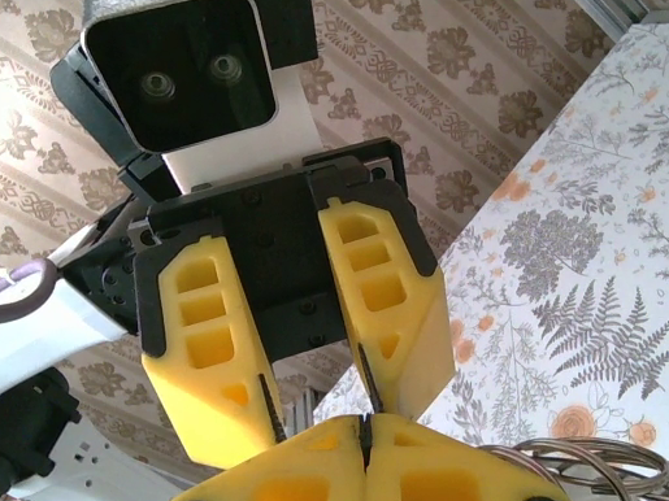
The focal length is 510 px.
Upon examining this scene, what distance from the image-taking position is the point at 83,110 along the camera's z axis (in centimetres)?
22.7

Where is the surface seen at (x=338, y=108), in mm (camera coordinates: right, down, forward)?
(6, -194, 691)

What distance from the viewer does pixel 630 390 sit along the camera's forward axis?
368 mm

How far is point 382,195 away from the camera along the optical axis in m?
0.150

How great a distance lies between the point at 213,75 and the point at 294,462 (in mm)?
103

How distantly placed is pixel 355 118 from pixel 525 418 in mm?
442

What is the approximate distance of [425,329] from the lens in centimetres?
11.9

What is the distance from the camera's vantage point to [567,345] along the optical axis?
0.441 metres

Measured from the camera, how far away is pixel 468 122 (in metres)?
0.714

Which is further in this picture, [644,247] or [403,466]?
[644,247]

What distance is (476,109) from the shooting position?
2.321 ft

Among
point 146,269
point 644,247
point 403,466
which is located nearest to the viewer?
point 403,466

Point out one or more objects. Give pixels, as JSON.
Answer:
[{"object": "keyring", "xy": [607, 469]}]

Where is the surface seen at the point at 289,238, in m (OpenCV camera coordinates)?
(-0.015, -0.004, 0.171)

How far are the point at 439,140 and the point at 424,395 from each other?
643 mm

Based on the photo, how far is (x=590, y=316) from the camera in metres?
0.438

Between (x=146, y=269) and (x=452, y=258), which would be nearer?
(x=146, y=269)

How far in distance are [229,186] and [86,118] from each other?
10.7cm
